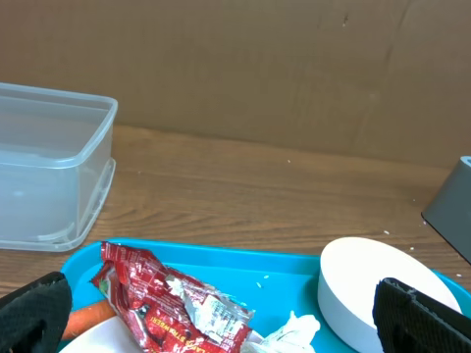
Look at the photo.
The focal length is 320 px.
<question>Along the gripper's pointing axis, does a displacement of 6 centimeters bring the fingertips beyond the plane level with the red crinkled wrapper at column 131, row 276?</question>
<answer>no</answer>
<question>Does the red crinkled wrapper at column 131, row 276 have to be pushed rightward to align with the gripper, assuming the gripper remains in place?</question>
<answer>yes</answer>
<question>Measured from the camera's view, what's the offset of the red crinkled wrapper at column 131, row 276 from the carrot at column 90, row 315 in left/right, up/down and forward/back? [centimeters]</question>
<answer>right: 3 centimeters, up: 3 centimeters, back: 0 centimeters</answer>
